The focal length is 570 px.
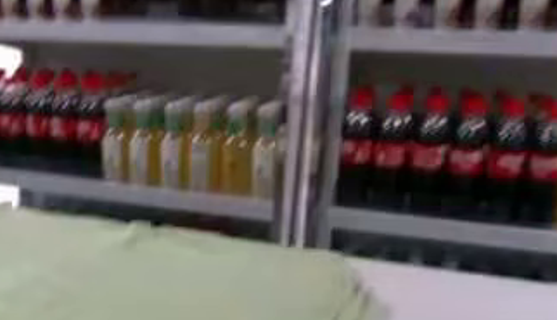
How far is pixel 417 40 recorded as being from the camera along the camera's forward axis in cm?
84.1

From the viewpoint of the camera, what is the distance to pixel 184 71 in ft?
3.461

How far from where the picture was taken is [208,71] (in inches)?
41.18

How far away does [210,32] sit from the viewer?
0.892 metres

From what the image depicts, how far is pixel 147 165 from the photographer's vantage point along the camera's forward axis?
0.900m

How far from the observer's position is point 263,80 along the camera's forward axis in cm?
102.3

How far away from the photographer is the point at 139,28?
3.025 feet

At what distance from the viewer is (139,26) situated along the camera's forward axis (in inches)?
36.36
